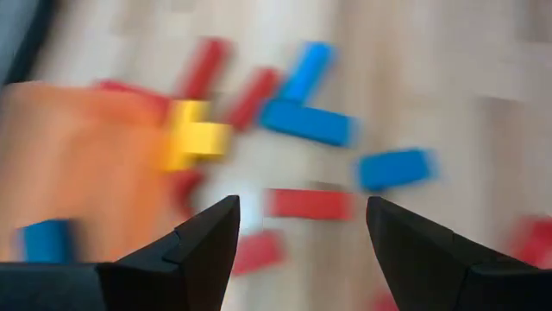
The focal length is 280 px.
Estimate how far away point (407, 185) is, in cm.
25.1
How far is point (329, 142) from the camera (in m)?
0.273
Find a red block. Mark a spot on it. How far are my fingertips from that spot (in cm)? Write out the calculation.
Where the fingertips would meet: at (304, 207), depth ≈ 11.0 cm
Red block: at (315, 204), depth ≈ 25.5 cm
Forward = object depth - fingertip depth = 25.5 - 11.0 = 14.5 cm
Right of the fingertips ≈ 2.3 cm
Down from the fingertips ≈ 2.3 cm
Distance = √(forward² + right² + down²) = √(14.5² + 2.3² + 2.3²) = 14.9 cm
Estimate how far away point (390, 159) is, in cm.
24.9
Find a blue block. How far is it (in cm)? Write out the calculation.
Location: (392, 168)
Opposite edges: (358, 176), (429, 162)
Apparent span = √((429 - 358)² + (176 - 162)²) = 72 px
Physical span ≈ 6.5 cm
Depth = focal length · physical span / apparent span = 280 · 6.5 / 72 = 25.3 cm
